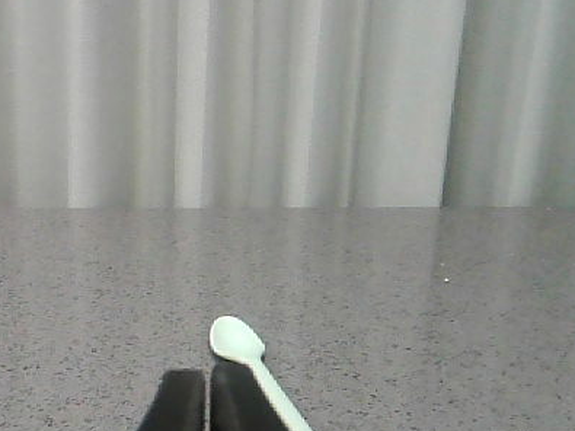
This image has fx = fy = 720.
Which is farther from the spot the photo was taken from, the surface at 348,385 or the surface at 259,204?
the surface at 259,204
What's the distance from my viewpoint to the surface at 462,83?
849 mm
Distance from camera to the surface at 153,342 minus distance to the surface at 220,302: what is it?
-76 mm
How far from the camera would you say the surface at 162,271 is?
577 mm
